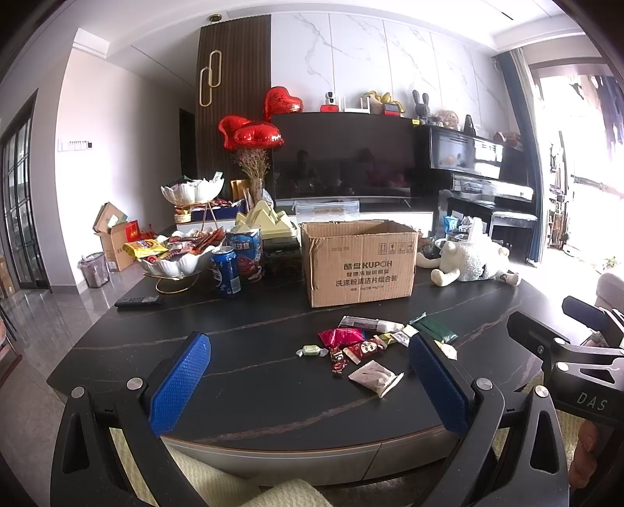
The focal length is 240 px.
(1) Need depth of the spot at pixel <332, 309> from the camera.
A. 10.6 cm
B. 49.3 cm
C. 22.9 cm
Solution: B
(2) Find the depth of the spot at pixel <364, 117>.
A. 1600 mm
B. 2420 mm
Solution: A
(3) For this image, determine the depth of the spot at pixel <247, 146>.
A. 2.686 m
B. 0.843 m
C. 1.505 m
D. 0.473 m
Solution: C
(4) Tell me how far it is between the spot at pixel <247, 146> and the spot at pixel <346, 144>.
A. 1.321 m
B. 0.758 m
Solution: B
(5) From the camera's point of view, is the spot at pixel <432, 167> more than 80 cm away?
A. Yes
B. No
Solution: A
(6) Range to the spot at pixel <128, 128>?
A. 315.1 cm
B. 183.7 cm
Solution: B
